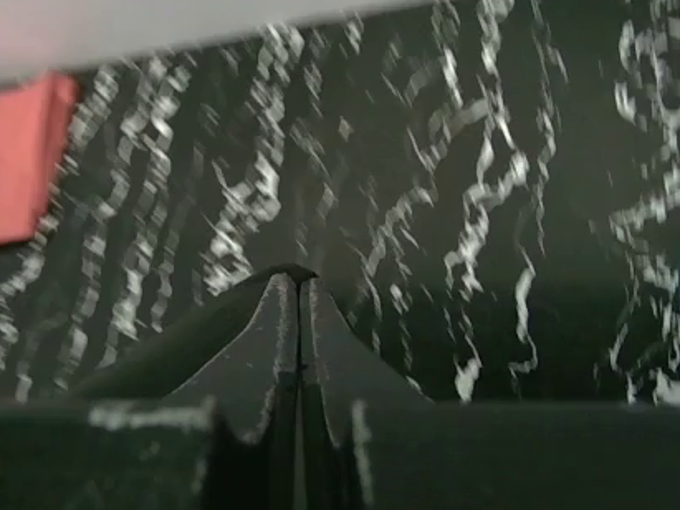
Q: Which is nearer to us in this shot, pixel (x=583, y=20) or pixel (x=263, y=317)? Reply in plain English.
A: That would be pixel (x=263, y=317).
Q: Which is nearest the camera out of pixel (x=80, y=81) and pixel (x=14, y=479)? Reply in plain English.
A: Pixel (x=14, y=479) is closest.
Q: Where along the depth axis is pixel (x=308, y=10), counting from the camera? Reply in plain English.
A: Around 63 cm.
